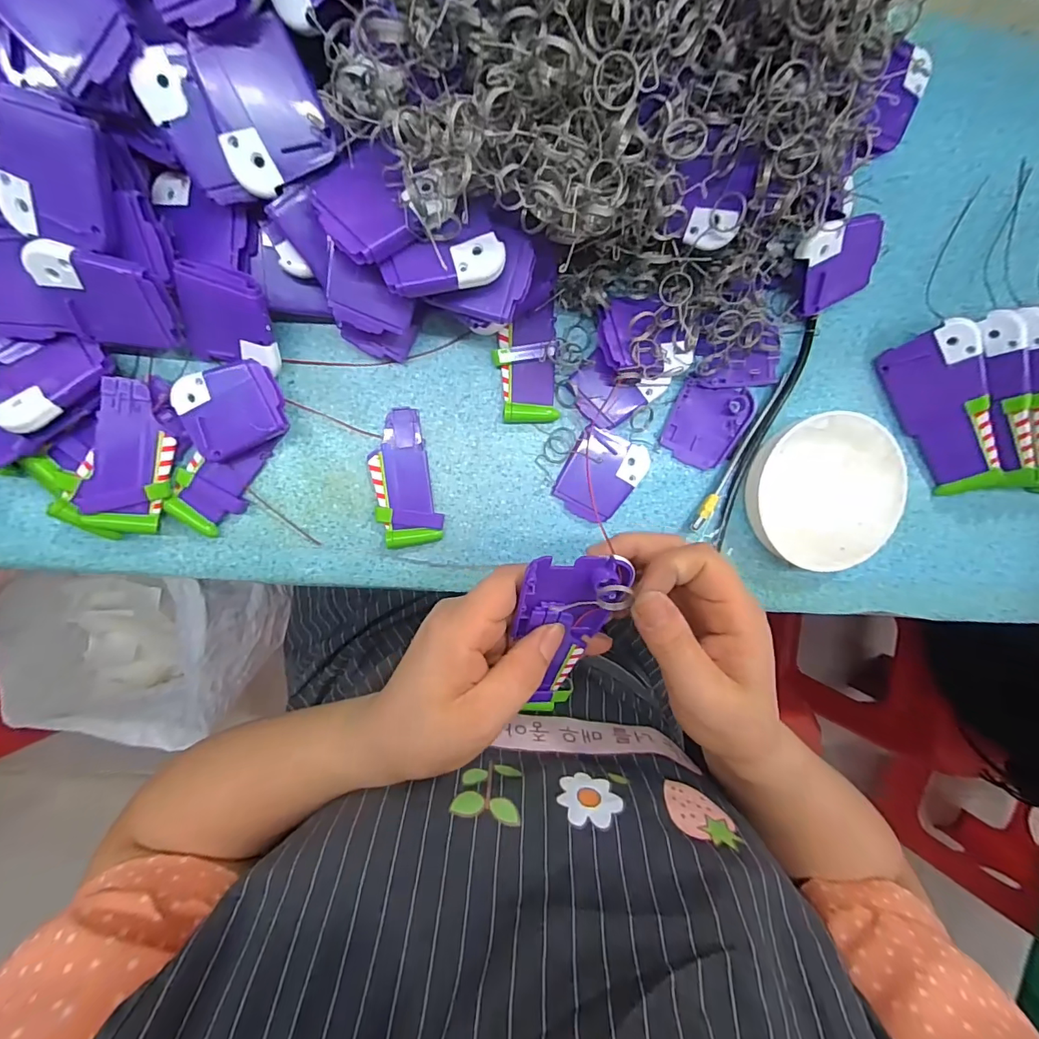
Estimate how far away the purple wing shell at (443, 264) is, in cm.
24.1
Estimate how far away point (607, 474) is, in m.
0.33
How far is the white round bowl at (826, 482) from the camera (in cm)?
33.2
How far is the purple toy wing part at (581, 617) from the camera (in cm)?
24.9
